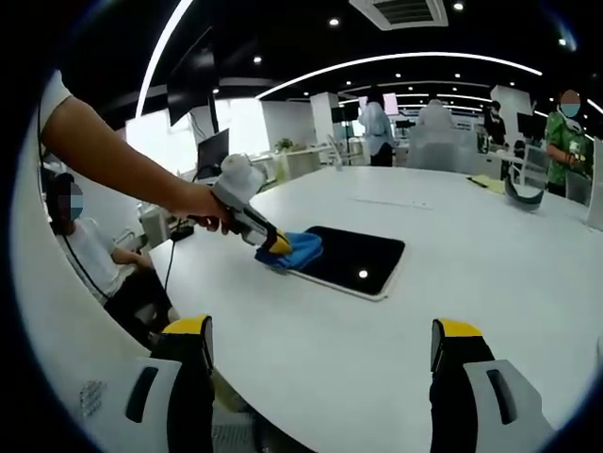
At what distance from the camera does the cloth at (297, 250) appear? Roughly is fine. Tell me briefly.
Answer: 0.37 metres or so.
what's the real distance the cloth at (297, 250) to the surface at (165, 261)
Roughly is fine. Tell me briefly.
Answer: My estimate is 0.41 metres.
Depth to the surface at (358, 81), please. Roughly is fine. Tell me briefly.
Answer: 4.34 metres, roughly.
